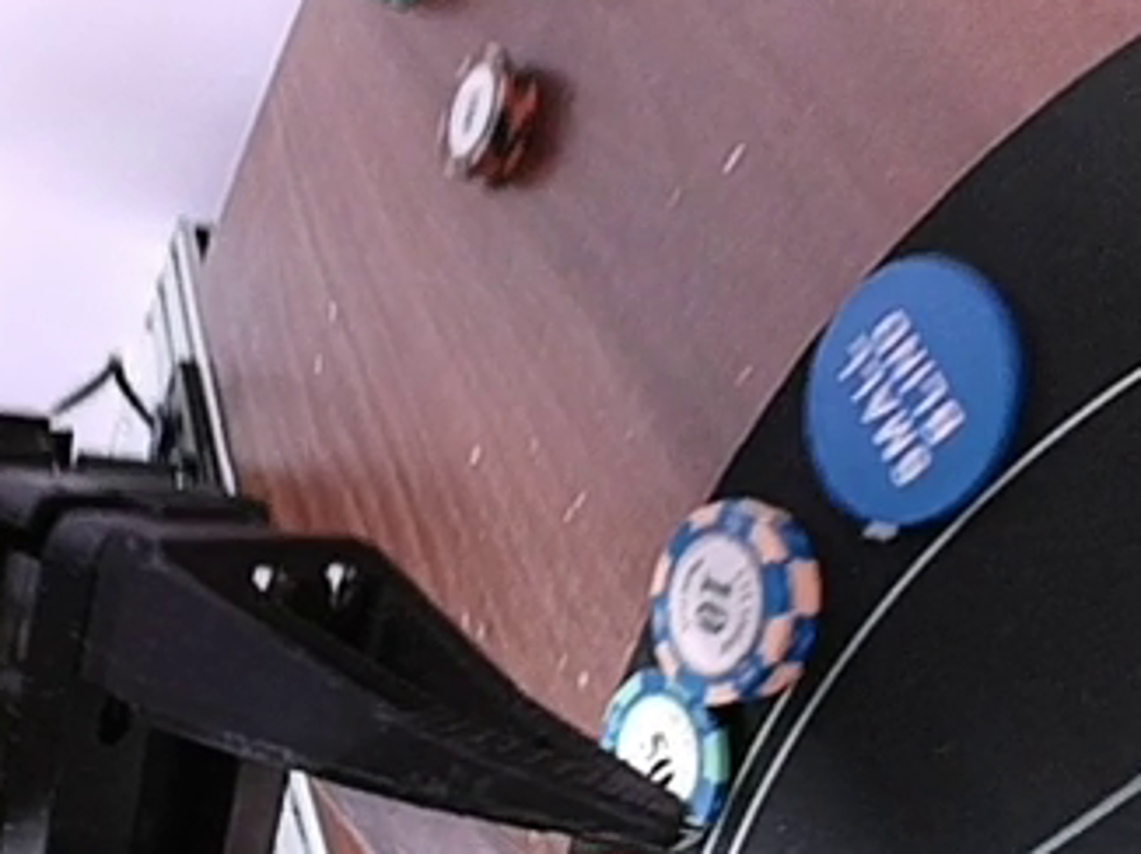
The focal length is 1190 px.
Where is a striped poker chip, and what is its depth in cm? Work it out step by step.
Location: (740, 572)
Endpoints: (736, 498), (736, 701)
Size in the image = 701 - 498 = 203 px
Actual size ≈ 4.0 cm
Distance from the camera = focal length × actual size / size in the image = 1190 × 4.0 / 203 = 23.4 cm
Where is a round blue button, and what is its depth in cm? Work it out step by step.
Location: (918, 369)
Endpoints: (896, 522), (934, 256)
Size in the image = √((934 - 896)² + (522 - 256)²) = 269 px
Actual size ≈ 4.9 cm
Distance from the camera = focal length × actual size / size in the image = 1190 × 4.9 / 269 = 21.7 cm
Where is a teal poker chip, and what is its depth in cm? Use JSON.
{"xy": [659, 729], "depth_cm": 25.2}
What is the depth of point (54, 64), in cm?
57.7
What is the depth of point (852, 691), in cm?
21.7
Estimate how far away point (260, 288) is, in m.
0.54
